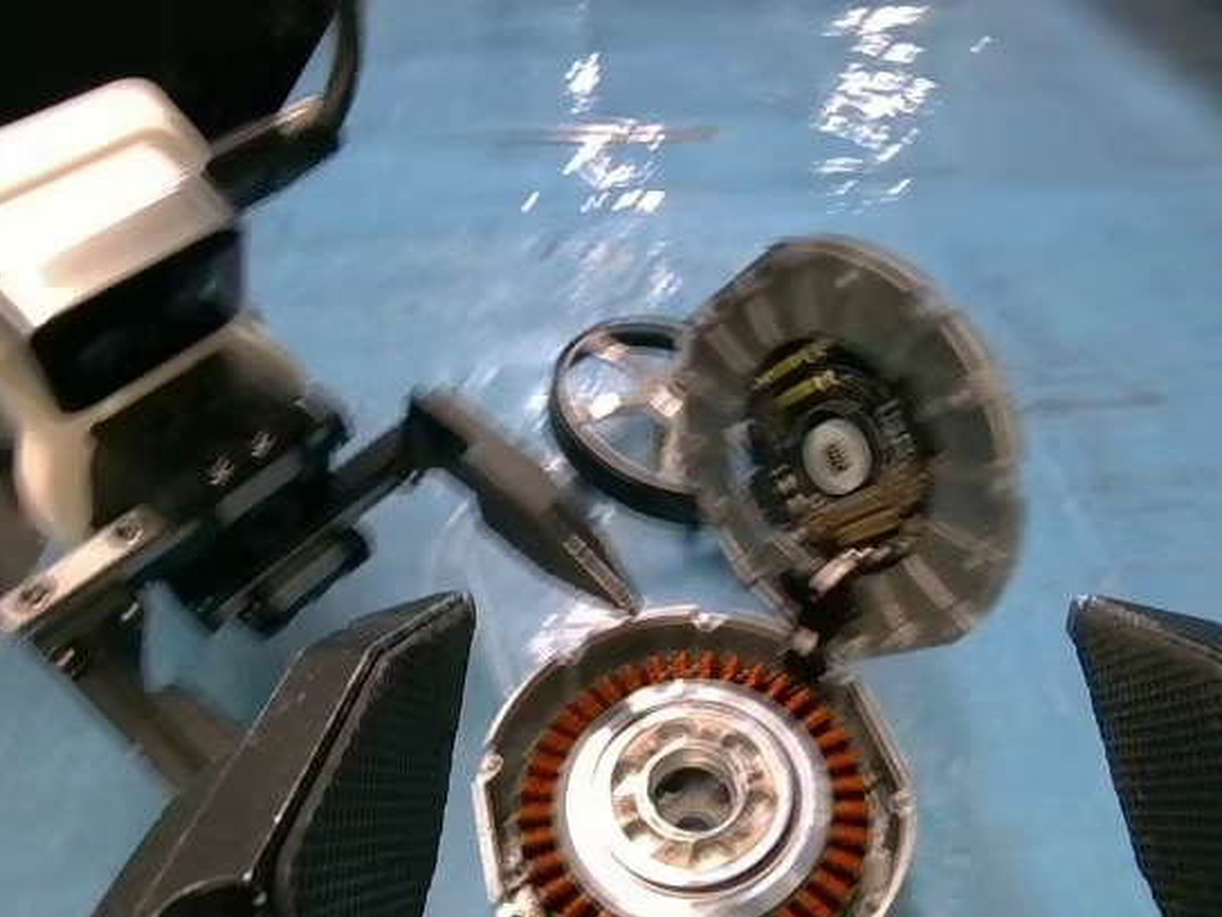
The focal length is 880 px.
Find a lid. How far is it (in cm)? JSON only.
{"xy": [850, 428], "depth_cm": 18.5}
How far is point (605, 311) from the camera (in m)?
0.366
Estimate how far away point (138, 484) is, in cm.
17.1
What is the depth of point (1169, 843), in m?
0.084
